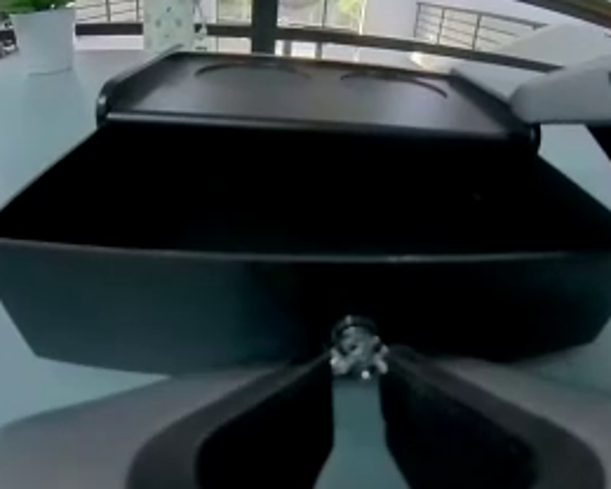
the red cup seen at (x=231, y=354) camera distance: no red cup in view
